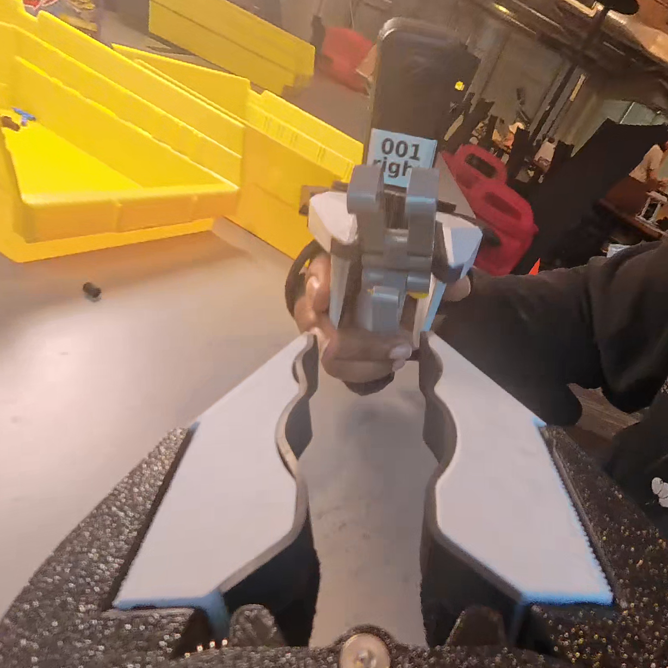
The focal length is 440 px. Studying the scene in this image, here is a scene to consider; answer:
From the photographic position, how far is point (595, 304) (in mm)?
388

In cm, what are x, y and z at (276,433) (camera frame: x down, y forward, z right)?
(2.2, 9.3, -1.1)

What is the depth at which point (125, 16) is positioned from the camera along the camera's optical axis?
3.045 ft

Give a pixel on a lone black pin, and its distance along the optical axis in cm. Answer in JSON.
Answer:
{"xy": [91, 291], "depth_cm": 31.6}

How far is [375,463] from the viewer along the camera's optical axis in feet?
0.892

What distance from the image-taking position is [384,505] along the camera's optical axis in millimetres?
246

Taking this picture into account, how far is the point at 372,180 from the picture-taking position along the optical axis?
5.05 inches

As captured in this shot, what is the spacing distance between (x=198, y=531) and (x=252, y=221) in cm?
45.5

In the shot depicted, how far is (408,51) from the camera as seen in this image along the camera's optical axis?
244 millimetres

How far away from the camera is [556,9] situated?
516.7 cm

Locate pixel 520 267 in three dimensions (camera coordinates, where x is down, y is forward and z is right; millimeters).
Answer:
(-158, 1116, 495)

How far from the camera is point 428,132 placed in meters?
0.265

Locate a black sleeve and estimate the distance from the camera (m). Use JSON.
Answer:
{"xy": [647, 313], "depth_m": 0.345}

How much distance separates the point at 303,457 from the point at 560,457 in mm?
196

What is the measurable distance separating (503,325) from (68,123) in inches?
19.21
